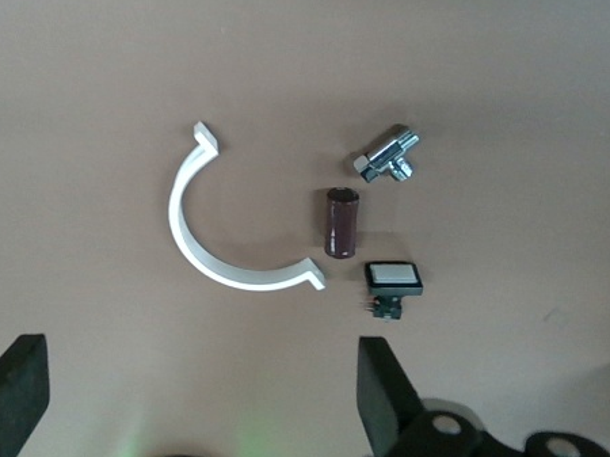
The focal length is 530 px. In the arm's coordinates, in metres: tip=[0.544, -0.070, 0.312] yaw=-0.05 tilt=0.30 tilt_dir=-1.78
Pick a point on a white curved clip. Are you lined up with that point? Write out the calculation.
White curved clip: at (248, 280)
Going straight down, the gripper lands at: (241, 101)
Gap right in the image ≈ 0.005 m
Gap up in the image ≈ -0.177 m
Image right, in the arm's axes = (cos(yaw), sin(yaw)) = (cos(-0.05), sin(-0.05)) = (0.999, -0.050)
Image up, in the arm's axes = (-sin(yaw), cos(yaw)) = (0.050, 0.999)
Move = gap right × image right + gap up × image up = 0.005 × (0.999, -0.050) + (-0.177) × (0.050, 0.999) = (-0.004, -0.177) m
Target = tip + move = (0.544, -0.070) + (-0.004, -0.177) = (0.540, -0.247) m
Length of the move = √((-0.004)² + (-0.177)²) = 0.177 m
Lined up (within 0.02 m)? 0.177 ≥ 0.02, so no
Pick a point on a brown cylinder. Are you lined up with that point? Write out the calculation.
Brown cylinder: at (342, 212)
Going straight down, the gripper lands at: (241, 101)
Gap right in the image ≈ 0.090 m
Gap up in the image ≈ -0.097 m
Image right, in the arm's axes = (cos(yaw), sin(yaw)) = (cos(-0.05), sin(-0.05)) = (0.999, -0.050)
Image up, in the arm's axes = (-sin(yaw), cos(yaw)) = (0.050, 0.999)
Move = gap right × image right + gap up × image up = 0.090 × (0.999, -0.050) + (-0.097) × (0.050, 0.999) = (0.085, -0.101) m
Target = tip + move = (0.544, -0.070) + (0.085, -0.101) = (0.629, -0.171) m
Length of the move = √(0.085² + (-0.101)²) = 0.132 m
Lined up (within 0.02 m)? 0.132 ≥ 0.02, so no
